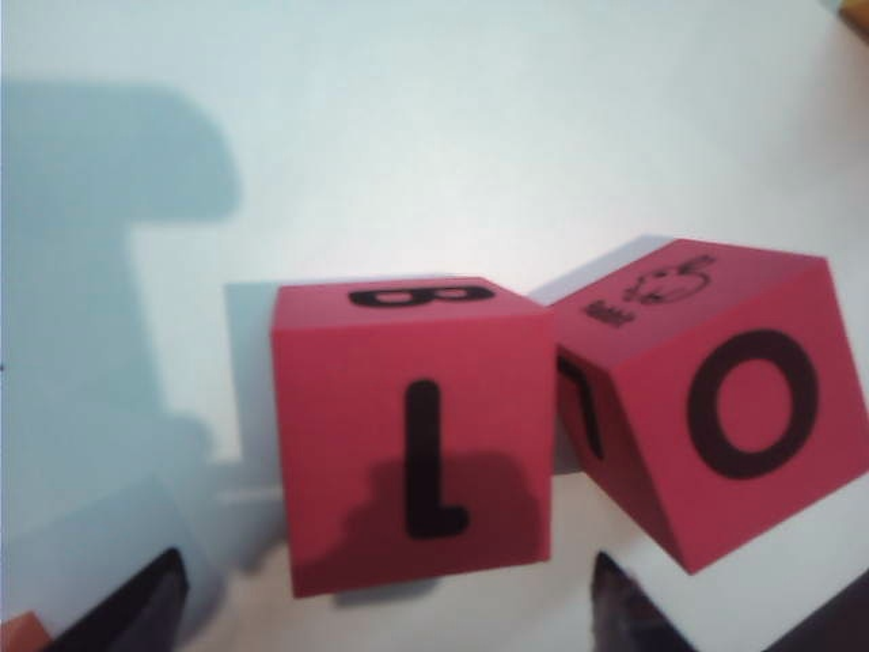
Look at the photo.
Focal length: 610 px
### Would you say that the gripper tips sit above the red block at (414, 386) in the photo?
no

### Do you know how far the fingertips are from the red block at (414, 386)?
3.3 cm

